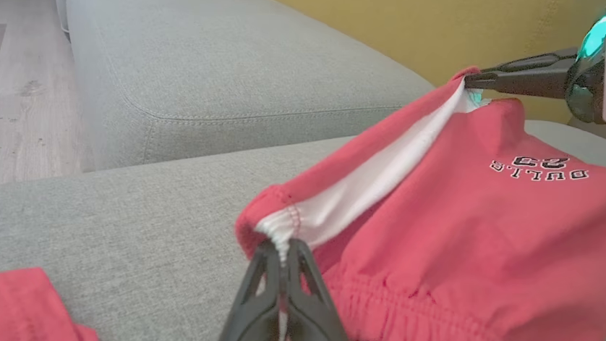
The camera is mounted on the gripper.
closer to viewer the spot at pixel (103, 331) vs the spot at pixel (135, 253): the spot at pixel (103, 331)
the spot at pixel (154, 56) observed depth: 0.491 m
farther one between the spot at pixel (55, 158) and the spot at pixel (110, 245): the spot at pixel (55, 158)
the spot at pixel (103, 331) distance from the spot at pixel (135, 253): 0.044 m
